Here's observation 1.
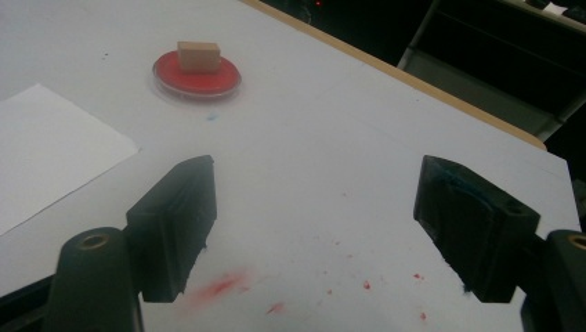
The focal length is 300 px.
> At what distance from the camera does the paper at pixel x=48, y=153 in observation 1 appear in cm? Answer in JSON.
{"answer_cm": 19.2}
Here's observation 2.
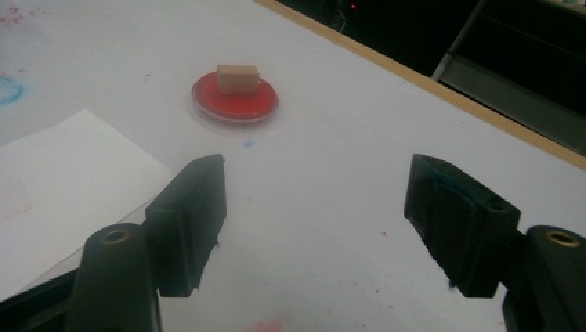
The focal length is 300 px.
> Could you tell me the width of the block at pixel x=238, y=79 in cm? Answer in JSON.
{"answer_cm": 2.5}
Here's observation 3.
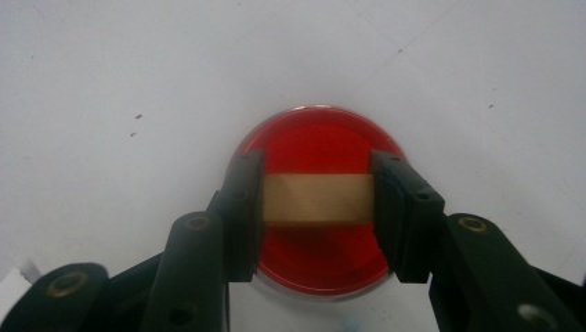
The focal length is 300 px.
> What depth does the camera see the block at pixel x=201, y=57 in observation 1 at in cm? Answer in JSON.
{"answer_cm": 26.6}
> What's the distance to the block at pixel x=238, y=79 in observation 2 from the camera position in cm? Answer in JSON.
{"answer_cm": 26.1}
